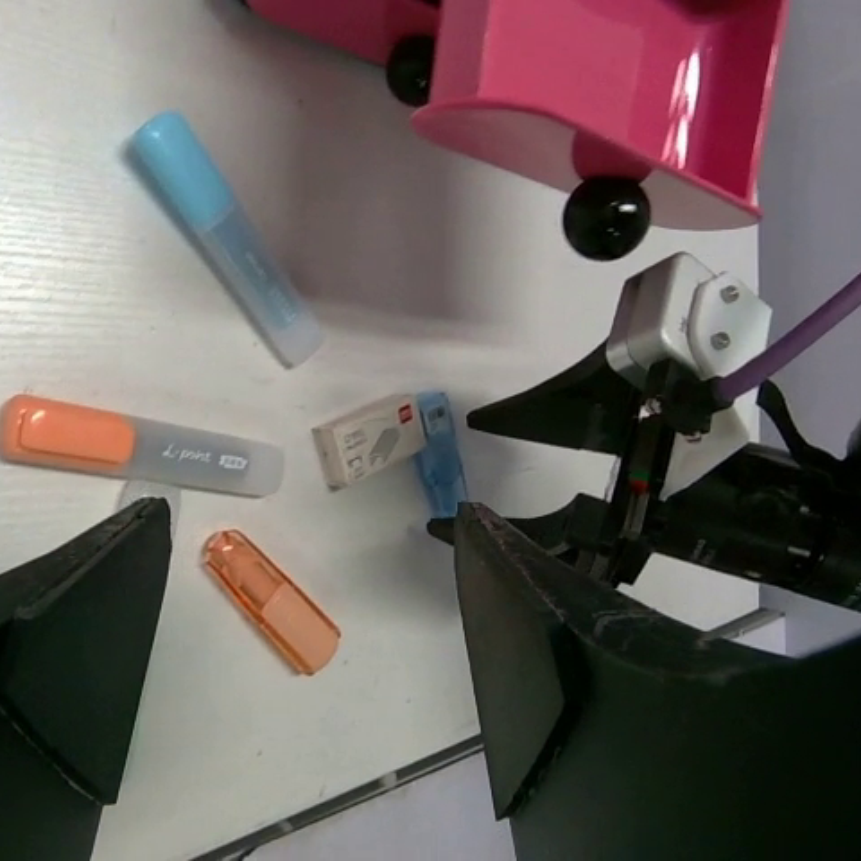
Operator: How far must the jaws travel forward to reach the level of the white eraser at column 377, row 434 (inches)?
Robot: 5.5 in along the approach axis.
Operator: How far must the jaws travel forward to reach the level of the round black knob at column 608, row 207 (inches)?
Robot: 5.3 in along the approach axis.
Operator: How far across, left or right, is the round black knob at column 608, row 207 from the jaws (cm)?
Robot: Should be 9.9 cm to the right.
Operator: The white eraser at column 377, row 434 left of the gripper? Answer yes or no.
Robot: No
